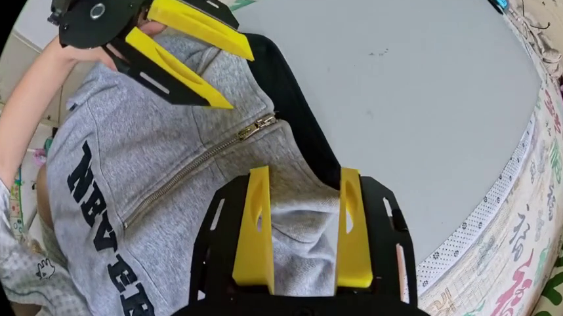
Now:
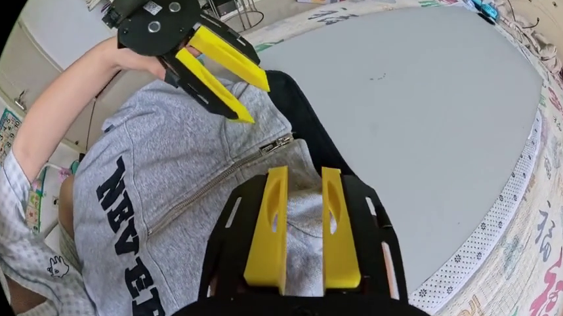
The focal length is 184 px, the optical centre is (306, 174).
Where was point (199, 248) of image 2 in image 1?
[177, 245]
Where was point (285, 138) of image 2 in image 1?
[265, 119]
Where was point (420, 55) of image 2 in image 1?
[426, 32]
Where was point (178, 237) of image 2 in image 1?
[155, 234]
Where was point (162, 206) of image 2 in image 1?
[133, 199]
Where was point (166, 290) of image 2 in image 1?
[151, 285]
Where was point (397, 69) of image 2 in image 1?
[400, 44]
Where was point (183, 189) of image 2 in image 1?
[153, 179]
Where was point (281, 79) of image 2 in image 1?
[261, 44]
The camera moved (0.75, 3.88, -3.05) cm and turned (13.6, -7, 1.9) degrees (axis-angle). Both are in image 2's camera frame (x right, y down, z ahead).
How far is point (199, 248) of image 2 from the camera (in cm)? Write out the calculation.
In image 1: (177, 245)
Lens distortion: too large to triangulate
Depth by eye ≈ 21.0 cm
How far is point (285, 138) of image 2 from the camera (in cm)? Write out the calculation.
In image 1: (265, 119)
Lens distortion: small
Corrected for the turn = (265, 119) rotated by (-13.6, 7, -1.9) degrees = (288, 166)
Disparity in y = 166 - 138 = 28 px
Pixels from centre = 166 - 174 = -8 px
Depth = (focal length * move down - pixels from centre * move ahead) / disparity = (184 * 3.88 - (-8) * (-3.05)) / 28 = (713.92 - 24.4) / 28 = 689.52 / 28 = 24.6 cm
